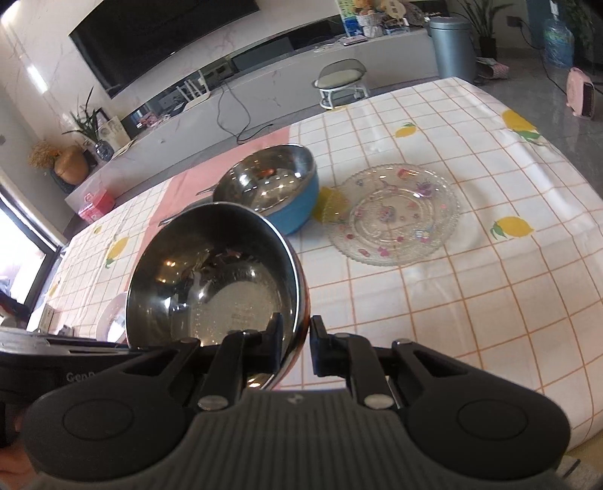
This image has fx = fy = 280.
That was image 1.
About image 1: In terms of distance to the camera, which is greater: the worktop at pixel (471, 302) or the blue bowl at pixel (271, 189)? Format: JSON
{"result": "blue bowl"}
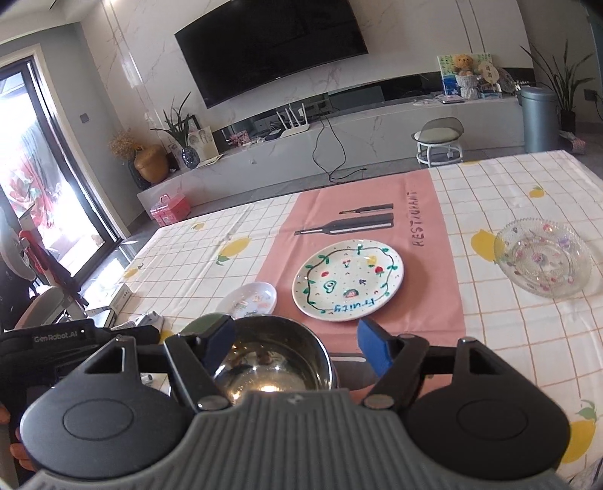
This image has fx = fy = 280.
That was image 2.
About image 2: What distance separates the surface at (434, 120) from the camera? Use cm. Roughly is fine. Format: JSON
{"result_cm": 116}
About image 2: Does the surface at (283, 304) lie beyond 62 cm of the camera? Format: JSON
{"result": false}
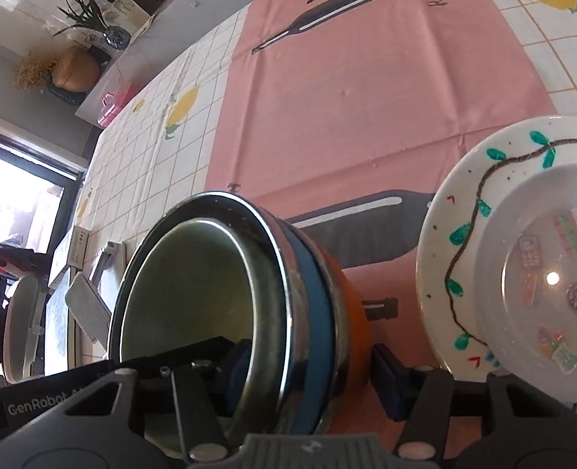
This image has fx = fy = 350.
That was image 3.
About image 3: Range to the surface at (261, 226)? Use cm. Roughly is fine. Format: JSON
{"result_cm": 12}
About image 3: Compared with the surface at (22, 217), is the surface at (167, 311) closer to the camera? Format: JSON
{"result": true}
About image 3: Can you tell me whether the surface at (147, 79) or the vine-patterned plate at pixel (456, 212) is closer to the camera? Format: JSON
{"result": "vine-patterned plate at pixel (456, 212)"}
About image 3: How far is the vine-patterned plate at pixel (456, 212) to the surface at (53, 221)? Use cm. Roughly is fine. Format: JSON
{"result_cm": 282}
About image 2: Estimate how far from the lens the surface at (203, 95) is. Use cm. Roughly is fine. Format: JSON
{"result_cm": 178}
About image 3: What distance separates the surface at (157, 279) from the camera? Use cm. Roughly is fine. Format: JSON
{"result_cm": 17}
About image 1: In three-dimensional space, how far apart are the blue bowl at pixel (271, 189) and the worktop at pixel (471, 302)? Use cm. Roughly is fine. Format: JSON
{"result_cm": 25}
